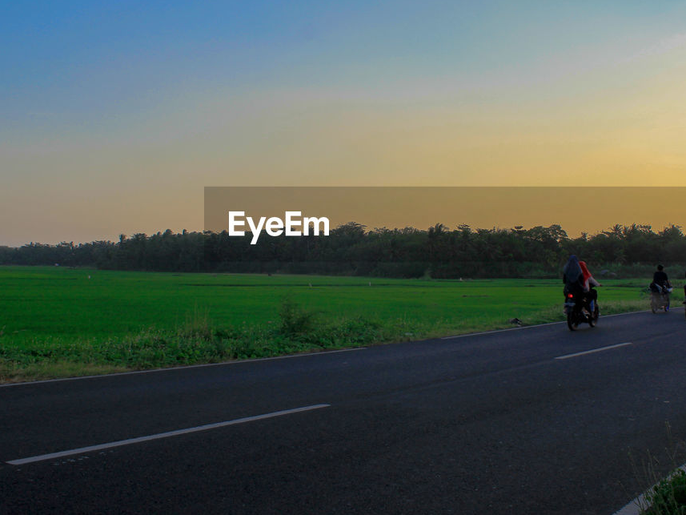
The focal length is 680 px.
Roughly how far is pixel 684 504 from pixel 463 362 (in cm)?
818

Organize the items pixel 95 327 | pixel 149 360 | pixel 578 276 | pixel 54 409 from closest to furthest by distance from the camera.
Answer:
1. pixel 54 409
2. pixel 149 360
3. pixel 578 276
4. pixel 95 327

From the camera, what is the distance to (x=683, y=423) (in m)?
7.54

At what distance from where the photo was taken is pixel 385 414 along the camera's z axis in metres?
7.98

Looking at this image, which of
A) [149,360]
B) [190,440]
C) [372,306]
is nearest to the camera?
[190,440]

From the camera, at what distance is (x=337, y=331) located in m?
17.4

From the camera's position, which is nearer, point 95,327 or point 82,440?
point 82,440

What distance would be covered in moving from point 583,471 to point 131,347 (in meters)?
10.7

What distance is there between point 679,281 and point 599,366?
6903 centimetres

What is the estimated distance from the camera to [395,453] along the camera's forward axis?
6.27m

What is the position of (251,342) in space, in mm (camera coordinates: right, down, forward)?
(-1958, 1820, 14880)

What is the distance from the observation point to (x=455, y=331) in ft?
63.4

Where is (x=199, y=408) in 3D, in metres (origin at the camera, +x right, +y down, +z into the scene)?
(-1.73, 1.82, 8.44)

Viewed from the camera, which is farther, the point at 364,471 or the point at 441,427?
the point at 441,427

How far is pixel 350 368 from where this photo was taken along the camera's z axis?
12.0 m

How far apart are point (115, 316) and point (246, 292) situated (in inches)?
1060

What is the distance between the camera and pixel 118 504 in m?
4.92

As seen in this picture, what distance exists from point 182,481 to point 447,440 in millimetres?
2643

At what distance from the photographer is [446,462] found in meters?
6.01

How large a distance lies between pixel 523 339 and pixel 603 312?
36.3ft

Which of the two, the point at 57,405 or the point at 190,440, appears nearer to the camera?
the point at 190,440

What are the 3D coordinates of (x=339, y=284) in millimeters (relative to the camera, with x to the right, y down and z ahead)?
(-347, 3115, 78962)

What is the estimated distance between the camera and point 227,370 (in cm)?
1191
